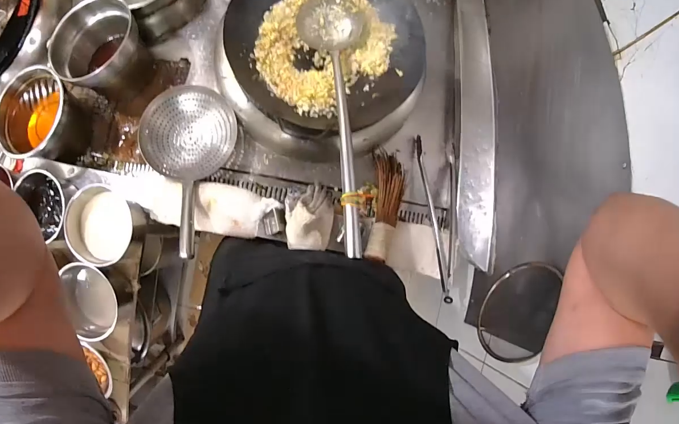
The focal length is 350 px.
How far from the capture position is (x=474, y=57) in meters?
0.855

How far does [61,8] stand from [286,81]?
2.440ft

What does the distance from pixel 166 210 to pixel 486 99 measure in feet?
2.787

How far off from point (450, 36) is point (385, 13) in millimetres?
289

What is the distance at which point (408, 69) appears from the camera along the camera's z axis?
2.334 ft

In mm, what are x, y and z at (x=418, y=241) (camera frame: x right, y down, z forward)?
(184, 70, 795)

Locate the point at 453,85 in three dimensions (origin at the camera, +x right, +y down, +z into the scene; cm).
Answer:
(32.5, -33.6, 88.5)

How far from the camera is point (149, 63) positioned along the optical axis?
0.747m

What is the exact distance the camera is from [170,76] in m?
0.778

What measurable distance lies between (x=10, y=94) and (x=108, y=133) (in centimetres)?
29.9

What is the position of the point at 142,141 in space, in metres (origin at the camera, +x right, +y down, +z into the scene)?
(-0.451, -0.160, 0.702)

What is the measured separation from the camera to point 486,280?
2.619ft

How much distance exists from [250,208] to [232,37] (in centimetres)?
36.8

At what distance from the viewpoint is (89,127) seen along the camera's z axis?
72.3 cm

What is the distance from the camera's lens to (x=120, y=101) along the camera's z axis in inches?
29.82

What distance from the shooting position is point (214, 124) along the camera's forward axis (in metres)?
0.769

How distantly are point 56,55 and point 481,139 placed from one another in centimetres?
107.9

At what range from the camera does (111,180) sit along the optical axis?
0.700 m
